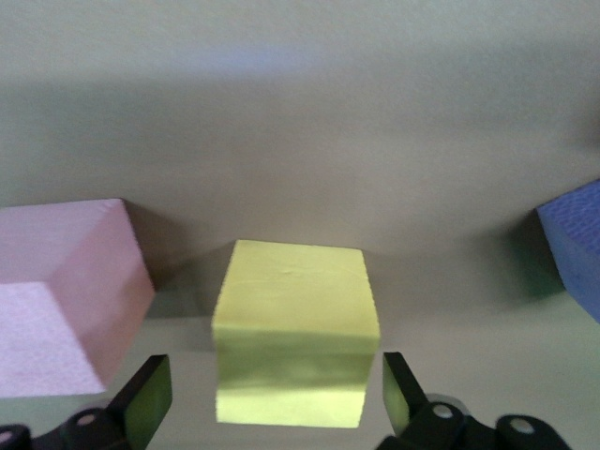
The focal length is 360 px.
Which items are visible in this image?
A pink block, a yellow block, a blue block and two dark gripper fingers are visible on a plain greyish surface.

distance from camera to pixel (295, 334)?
13.3 centimetres

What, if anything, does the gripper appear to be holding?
Nothing

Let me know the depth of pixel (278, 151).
15.9 centimetres

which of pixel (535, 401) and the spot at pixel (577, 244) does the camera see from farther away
Pixel (535, 401)

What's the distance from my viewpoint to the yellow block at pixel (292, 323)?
13.3 centimetres

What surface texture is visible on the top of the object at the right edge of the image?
It has a rough, slightly uneven texture.

